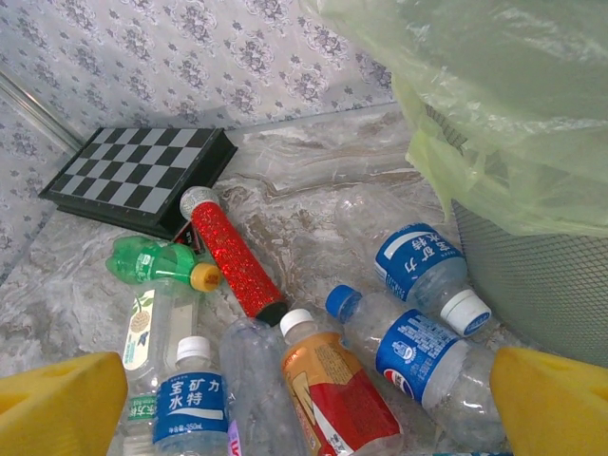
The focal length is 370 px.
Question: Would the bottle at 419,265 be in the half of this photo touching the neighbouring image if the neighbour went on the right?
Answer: yes

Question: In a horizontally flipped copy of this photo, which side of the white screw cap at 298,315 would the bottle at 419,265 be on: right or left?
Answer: left

